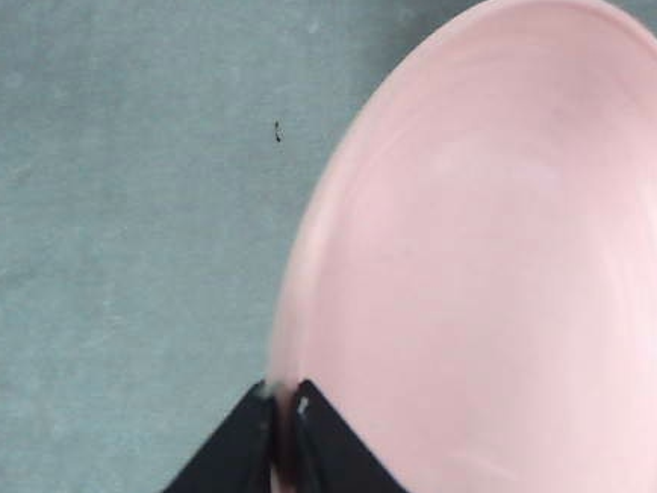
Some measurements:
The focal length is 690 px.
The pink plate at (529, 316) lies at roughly 19.7 cm from the camera.
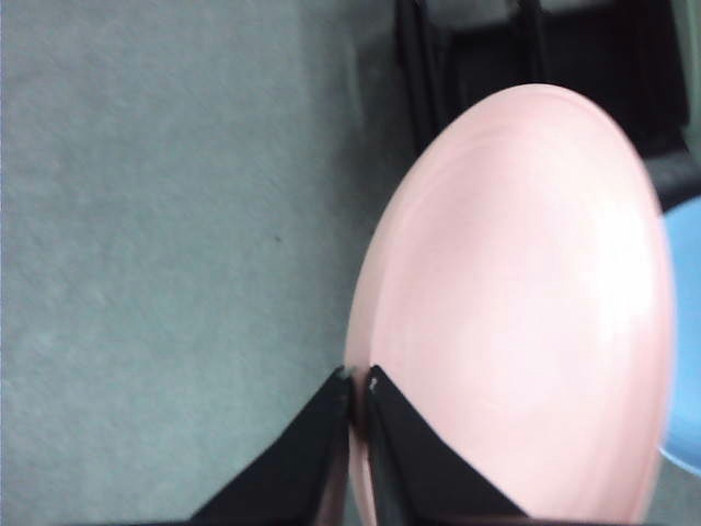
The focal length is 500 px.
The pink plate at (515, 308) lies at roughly 19.0 cm from the camera.
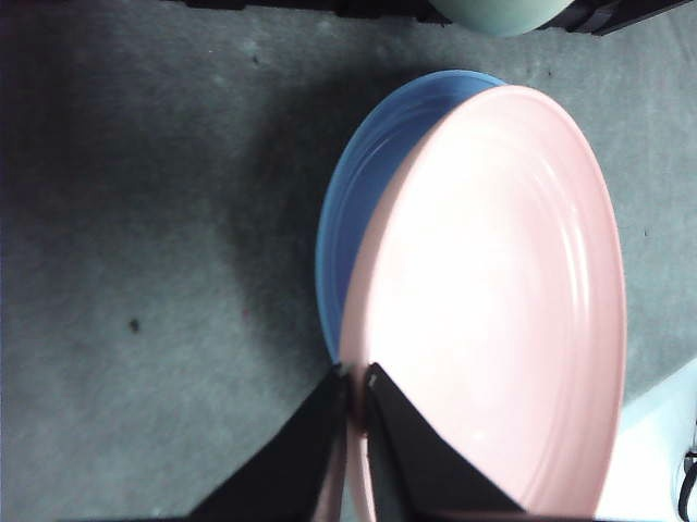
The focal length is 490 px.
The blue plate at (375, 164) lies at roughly 23.4 cm from the camera.
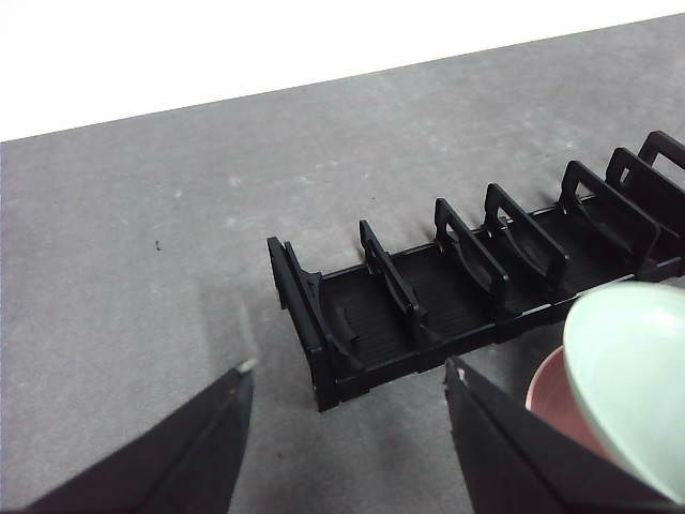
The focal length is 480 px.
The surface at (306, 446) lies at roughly 35.2 cm from the camera.
